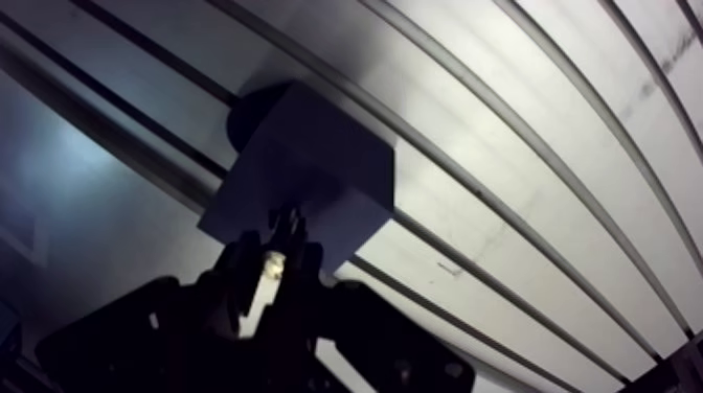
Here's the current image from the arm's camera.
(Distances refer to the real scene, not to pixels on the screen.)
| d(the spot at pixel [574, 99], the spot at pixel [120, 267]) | 0.37 metres |
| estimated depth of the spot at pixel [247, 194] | 0.19 metres |
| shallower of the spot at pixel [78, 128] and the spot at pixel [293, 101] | The spot at pixel [293, 101] |
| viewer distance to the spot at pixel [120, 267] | 0.31 metres |
